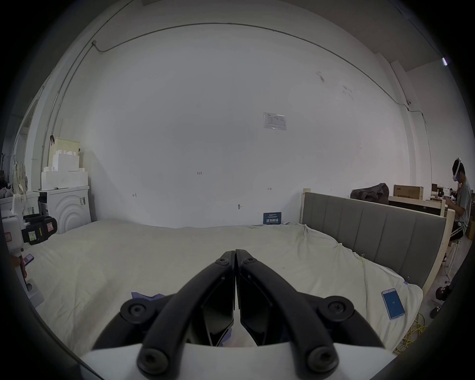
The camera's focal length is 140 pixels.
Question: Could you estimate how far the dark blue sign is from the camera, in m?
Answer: Around 1.257 m

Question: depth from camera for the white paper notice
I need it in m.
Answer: Around 1.198 m

